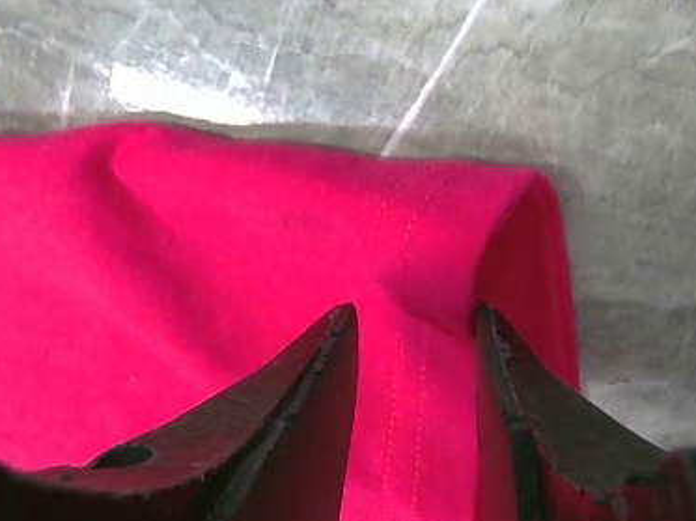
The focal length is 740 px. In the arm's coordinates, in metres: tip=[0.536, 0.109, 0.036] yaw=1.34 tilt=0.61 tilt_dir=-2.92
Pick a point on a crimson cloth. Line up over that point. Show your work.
Crimson cloth: pixel (45, 295)
Going straight down, the gripper lands at: (419, 315)
Gap right in the picture ≈ -0.106 m
Gap up in the picture ≈ -0.012 m, after correcting for the viewing angle (in raw pixels, the point is above the landing spot)
Picture right, in the arm's axes = (cos(yaw), sin(yaw)) = (cos(1.34), sin(1.34)) = (0.229, 0.973)
Picture up, in the arm's axes = (-sin(yaw), cos(yaw)) = (-0.973, 0.229)
Move = gap right × picture right + gap up × picture up = -0.106 × (0.229, 0.973) + (-0.012) × (-0.973, 0.229) = (-0.013, -0.106) m
Target = tip + move = (0.536, 0.109) + (-0.013, -0.106) = (0.523, 0.003) m
Length of the move = √((-0.013)² + (-0.106)²) = 0.107 m
Lined up before moving (within 0.02 m)? 0.107 ≥ 0.02, so no
